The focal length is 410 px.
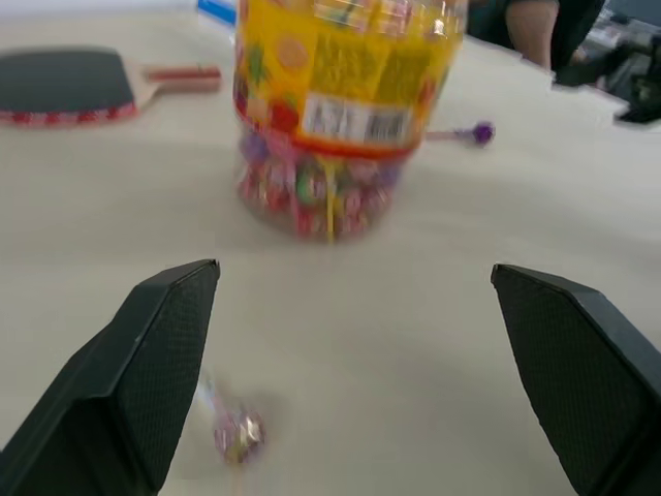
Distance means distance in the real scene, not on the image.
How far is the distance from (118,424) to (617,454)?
75 millimetres

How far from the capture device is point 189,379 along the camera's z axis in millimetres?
81

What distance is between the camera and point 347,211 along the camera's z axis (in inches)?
11.14

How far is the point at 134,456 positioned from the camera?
6.2cm

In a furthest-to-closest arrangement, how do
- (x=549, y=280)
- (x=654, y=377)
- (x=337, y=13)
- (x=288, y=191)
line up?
1. (x=288, y=191)
2. (x=337, y=13)
3. (x=549, y=280)
4. (x=654, y=377)

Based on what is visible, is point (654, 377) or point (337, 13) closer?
point (654, 377)

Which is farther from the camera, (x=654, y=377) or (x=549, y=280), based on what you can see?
(x=549, y=280)

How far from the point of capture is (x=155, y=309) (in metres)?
0.07

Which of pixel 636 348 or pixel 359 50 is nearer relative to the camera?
pixel 636 348

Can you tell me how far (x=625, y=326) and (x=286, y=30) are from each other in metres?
0.20

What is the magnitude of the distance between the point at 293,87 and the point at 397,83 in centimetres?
5.6

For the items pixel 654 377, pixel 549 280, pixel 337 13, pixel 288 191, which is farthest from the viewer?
pixel 288 191

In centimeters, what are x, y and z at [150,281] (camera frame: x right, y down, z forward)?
(-3.5, 0.6, 7.9)

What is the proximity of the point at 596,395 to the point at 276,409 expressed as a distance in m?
0.15

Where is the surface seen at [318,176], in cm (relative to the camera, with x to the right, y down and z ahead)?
(-0.8, -4.7, 26.0)

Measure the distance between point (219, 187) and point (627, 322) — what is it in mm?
286

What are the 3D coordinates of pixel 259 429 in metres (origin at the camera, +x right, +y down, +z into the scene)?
(-0.032, 0.083, 0.186)

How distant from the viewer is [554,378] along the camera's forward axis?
7.6 cm

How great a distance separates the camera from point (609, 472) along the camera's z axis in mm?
63

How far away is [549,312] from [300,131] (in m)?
0.19

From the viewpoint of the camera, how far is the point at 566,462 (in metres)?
0.07

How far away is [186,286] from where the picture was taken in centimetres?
8.1

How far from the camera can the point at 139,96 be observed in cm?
36.9
